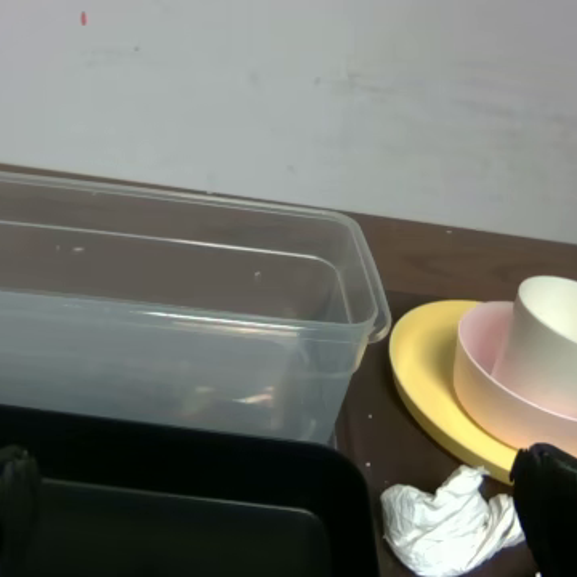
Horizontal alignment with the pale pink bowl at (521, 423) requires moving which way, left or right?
Right.
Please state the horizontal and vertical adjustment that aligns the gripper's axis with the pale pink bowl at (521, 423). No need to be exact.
0.15 m to the right, 0.13 m down.
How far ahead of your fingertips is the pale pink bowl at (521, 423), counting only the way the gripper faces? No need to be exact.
0.17 m.
